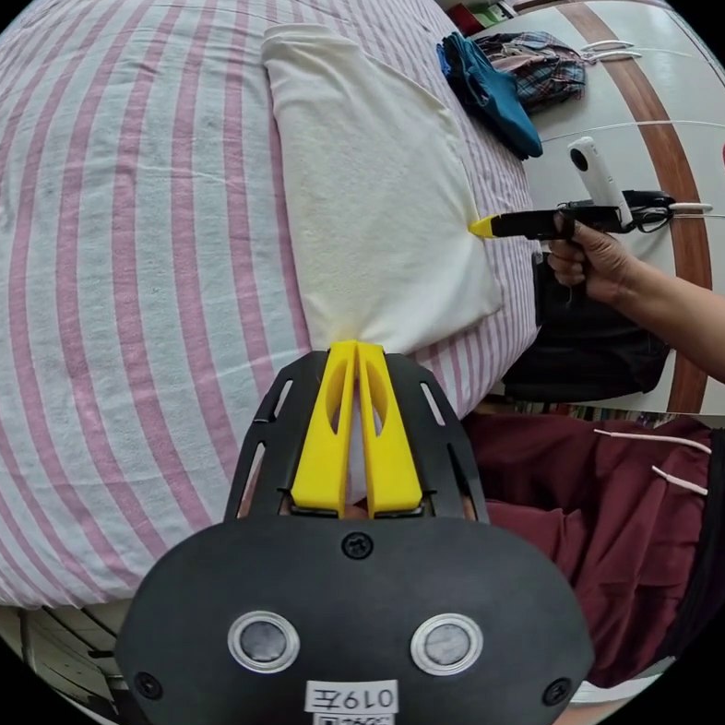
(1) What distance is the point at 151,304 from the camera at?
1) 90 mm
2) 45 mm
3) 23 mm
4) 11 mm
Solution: 1
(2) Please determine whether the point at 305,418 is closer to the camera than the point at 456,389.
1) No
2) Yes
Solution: 2
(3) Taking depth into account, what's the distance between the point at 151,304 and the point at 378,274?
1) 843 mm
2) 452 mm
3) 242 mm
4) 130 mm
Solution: 4
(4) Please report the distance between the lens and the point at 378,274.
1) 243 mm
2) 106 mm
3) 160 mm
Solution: 3
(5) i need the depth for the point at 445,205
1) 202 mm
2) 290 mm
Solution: 1
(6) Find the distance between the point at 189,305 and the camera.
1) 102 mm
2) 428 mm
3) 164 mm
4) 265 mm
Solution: 1
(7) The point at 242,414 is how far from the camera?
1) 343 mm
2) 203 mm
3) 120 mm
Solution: 3
